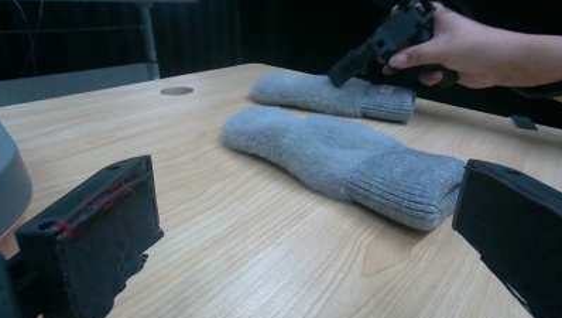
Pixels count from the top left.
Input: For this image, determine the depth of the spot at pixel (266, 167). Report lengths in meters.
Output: 0.272 m
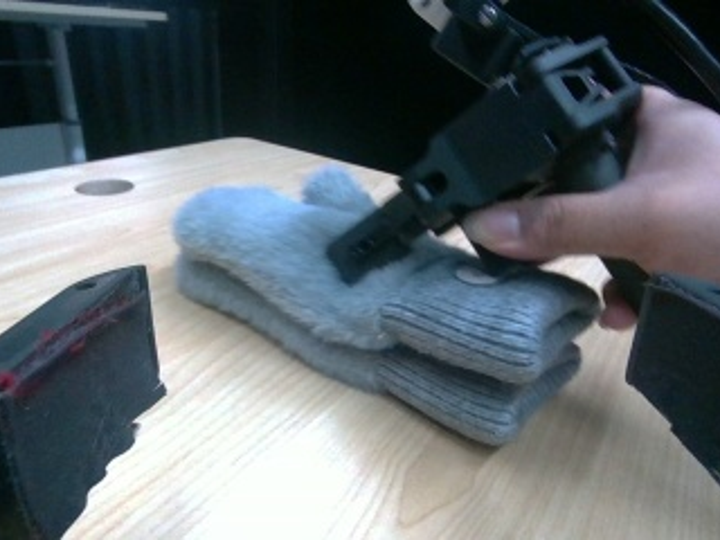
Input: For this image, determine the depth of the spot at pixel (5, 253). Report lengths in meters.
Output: 0.315 m
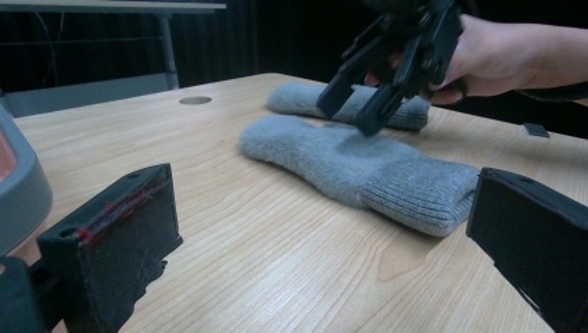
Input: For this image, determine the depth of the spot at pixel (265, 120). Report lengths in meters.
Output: 0.317 m
